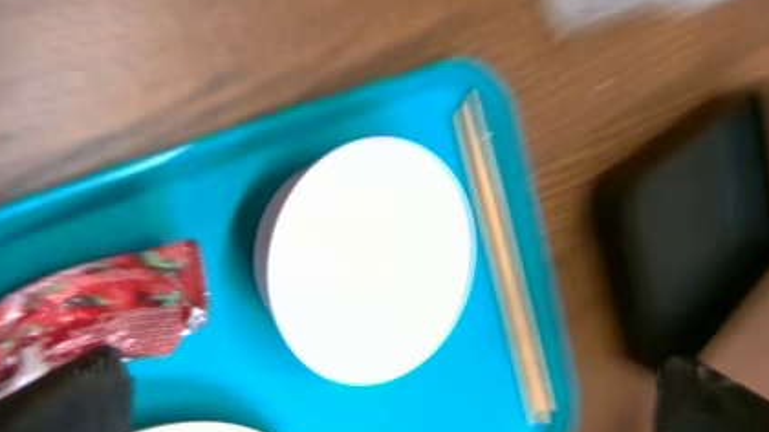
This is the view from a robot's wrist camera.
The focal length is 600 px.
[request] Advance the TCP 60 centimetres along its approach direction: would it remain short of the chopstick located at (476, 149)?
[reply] no
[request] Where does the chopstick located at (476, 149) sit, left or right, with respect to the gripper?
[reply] The answer is right.
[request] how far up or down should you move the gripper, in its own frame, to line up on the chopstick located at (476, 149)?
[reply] Move the gripper 9.2 centimetres down.
